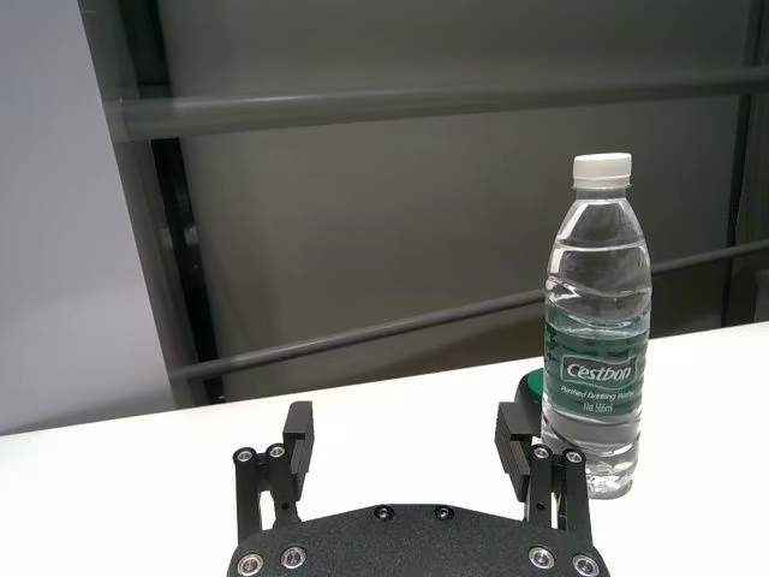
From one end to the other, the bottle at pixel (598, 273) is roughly 225mm.
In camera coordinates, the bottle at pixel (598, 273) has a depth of 279mm.
